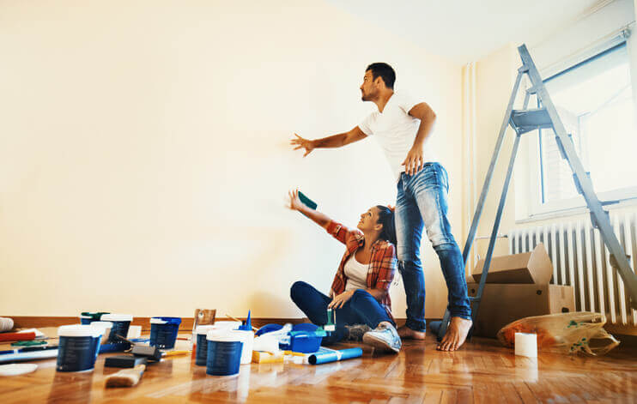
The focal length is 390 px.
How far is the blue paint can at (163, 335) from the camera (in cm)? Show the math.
Opposite edges: (165, 316), (165, 350)
Physical size parallel to the image plane ≈ 11.4 cm
Size in the image = 350 − 316 = 34 px
Distance from the camera = focal length × physical size / size in the image = 390 × 11.4 / 34 = 130.8 cm
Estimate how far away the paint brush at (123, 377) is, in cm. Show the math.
Opposite edges: (104, 382), (145, 370)
Physical size parallel to the image plane ≈ 9.2 cm
Size in the image = √((145 − 104)² + (382 − 370)²) = 43 px
Distance from the camera = focal length × physical size / size in the image = 390 × 9.2 / 43 = 83.4 cm
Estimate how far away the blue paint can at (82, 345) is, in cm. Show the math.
Opposite edges: (78, 324), (78, 372)
Physical size parallel to the image plane ≈ 11.7 cm
Size in the image = 372 − 324 = 48 px
Distance from the camera = focal length × physical size / size in the image = 390 × 11.7 / 48 = 95.1 cm
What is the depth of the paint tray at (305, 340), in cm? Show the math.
Opposite edges: (282, 338), (323, 338)
Physical size parallel to the image plane ≈ 14.8 cm
Size in the image = 323 − 282 = 41 px
Distance from the camera = focal length × physical size / size in the image = 390 × 14.8 / 41 = 140.8 cm
